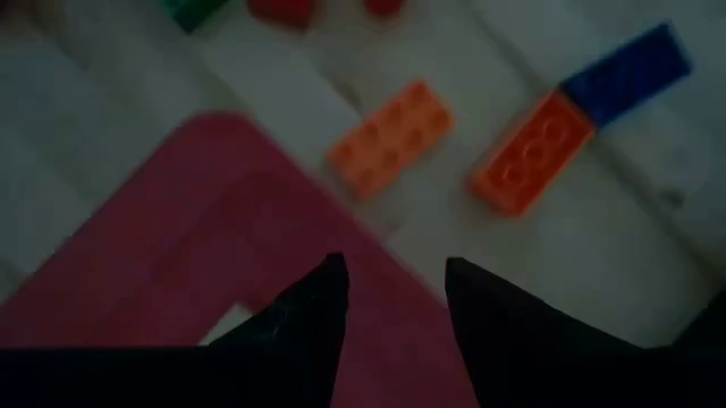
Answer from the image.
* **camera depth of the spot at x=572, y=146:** 189 millimeters.
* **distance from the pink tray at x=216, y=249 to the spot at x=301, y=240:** 46 millimeters.
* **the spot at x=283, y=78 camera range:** 203 millimeters.
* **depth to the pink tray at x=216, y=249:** 198 millimeters.
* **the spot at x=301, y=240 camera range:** 201 millimeters.
